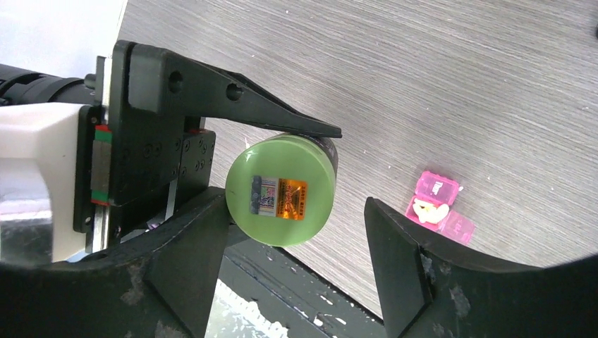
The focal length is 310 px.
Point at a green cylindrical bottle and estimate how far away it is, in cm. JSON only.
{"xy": [281, 179], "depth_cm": 13.4}
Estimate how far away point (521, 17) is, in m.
0.302
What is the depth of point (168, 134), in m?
0.142
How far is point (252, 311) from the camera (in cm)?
45.9
